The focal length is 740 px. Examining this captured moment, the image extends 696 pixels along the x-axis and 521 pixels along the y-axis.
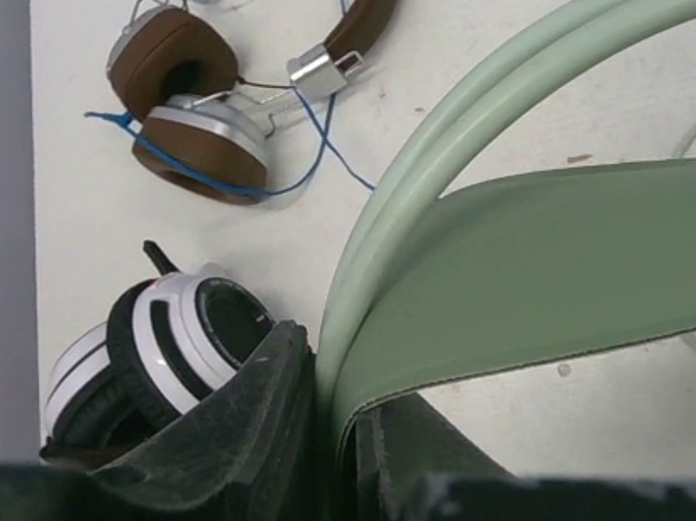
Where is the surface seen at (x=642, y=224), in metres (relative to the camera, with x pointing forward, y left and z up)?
(0.116, -0.047, 0.006)

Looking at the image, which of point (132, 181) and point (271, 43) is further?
point (132, 181)

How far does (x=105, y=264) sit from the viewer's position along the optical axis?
516 millimetres

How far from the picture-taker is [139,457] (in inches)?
3.19

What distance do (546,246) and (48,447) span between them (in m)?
0.361

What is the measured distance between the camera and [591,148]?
1.246 ft

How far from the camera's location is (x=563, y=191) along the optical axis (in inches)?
4.86

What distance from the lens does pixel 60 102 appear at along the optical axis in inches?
22.19

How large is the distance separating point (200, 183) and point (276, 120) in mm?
63

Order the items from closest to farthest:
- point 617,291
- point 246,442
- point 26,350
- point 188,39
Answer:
point 246,442 < point 617,291 < point 188,39 < point 26,350

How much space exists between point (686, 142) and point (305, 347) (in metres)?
0.299

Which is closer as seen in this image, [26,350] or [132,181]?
[132,181]

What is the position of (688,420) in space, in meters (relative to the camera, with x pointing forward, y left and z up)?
(0.340, -0.160, -0.075)

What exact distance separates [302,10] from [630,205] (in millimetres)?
393

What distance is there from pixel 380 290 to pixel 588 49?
0.153 ft

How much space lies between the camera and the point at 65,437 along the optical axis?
38.7 cm

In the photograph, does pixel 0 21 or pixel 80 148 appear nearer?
pixel 80 148

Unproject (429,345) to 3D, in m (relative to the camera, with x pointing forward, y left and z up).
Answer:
(0.105, -0.012, -0.012)

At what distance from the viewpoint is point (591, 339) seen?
10.3 centimetres

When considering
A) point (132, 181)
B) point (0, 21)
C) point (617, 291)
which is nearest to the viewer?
point (617, 291)

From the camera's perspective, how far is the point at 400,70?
437 mm

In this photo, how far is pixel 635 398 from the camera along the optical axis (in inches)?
13.85

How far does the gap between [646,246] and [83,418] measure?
0.334 metres
